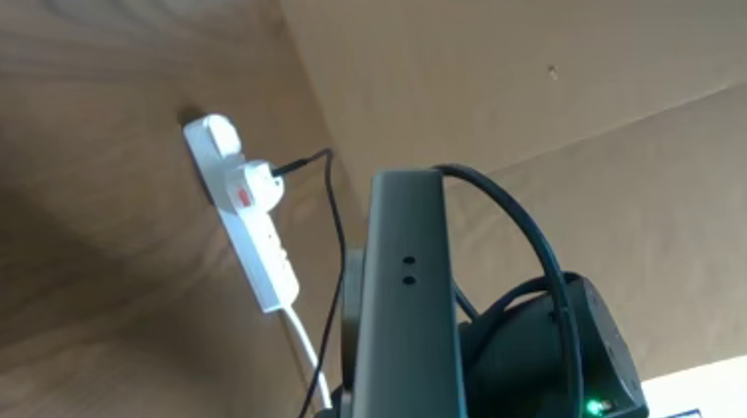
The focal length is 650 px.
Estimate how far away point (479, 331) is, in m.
0.280
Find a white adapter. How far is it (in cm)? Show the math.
Pixel: (246, 192)
Edges: (214, 116), (295, 298)
Size in the image = √((295 − 214)² + (298 − 116)²) = 199 px
Real size ≈ 20.5 cm
Distance = focal length × real size / size in the image = 650 × 20.5 / 199 = 67.0 cm
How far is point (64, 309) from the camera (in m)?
0.421
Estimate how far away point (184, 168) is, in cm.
61.6
